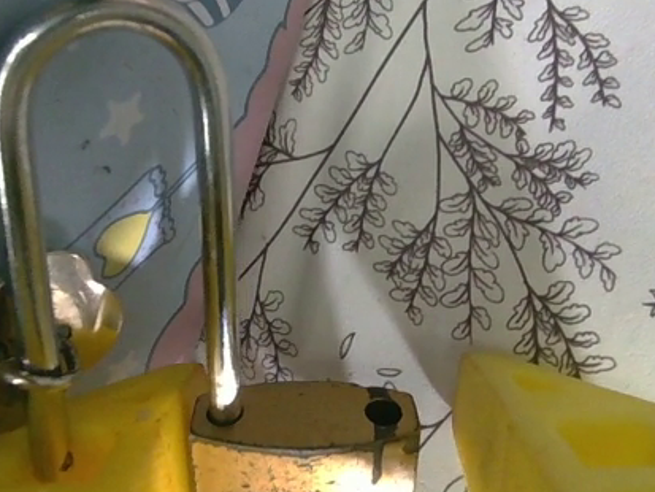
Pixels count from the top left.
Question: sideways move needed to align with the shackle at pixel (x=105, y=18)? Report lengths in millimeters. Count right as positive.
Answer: -24

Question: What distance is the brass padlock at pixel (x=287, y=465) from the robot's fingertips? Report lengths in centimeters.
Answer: 1.8

